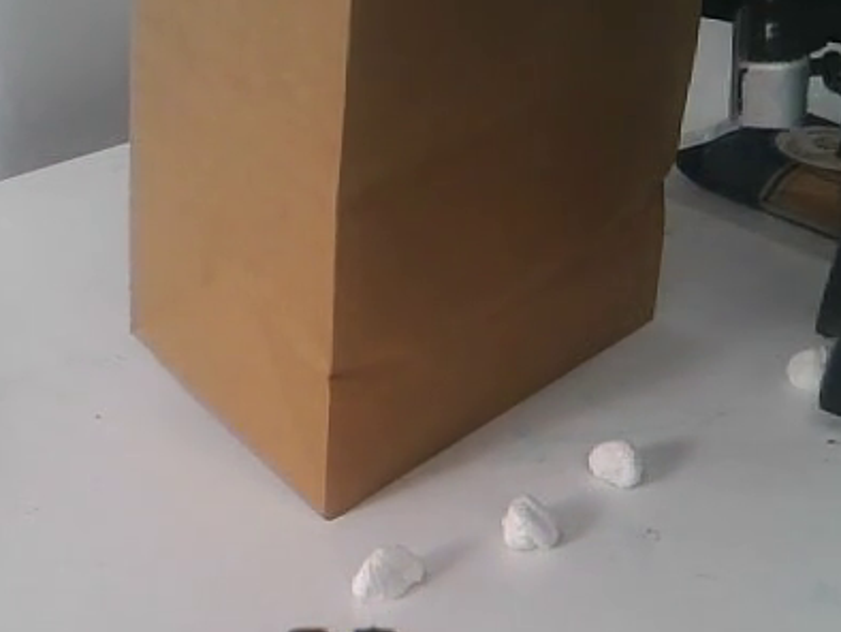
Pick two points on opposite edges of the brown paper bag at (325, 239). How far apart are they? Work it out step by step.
Real size ≈ 23.3 cm
Endpoints: (133, 239), (660, 239)
Size in pixels = 660 − 133 = 527 px
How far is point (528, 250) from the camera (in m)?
0.400
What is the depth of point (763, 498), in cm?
39.1
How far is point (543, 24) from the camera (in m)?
0.341
